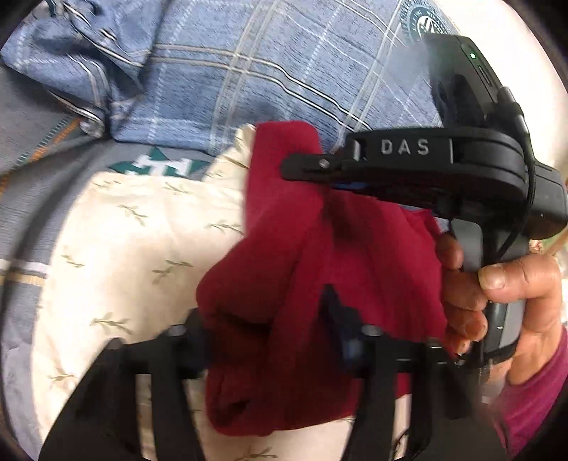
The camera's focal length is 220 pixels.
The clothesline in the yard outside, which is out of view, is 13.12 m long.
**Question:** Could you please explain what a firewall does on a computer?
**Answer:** A firewall monitors network traffic and blocks connections that its rules don't allow.

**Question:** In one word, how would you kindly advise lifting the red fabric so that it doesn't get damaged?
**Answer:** Gently

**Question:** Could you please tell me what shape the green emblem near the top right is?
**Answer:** The green emblem is round.

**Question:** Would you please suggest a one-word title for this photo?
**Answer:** Fabrics

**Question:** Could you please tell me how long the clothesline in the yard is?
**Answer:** The clothesline in the yard is 13.12 m long.

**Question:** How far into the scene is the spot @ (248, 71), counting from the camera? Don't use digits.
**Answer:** One hundred seventy-four millimetres

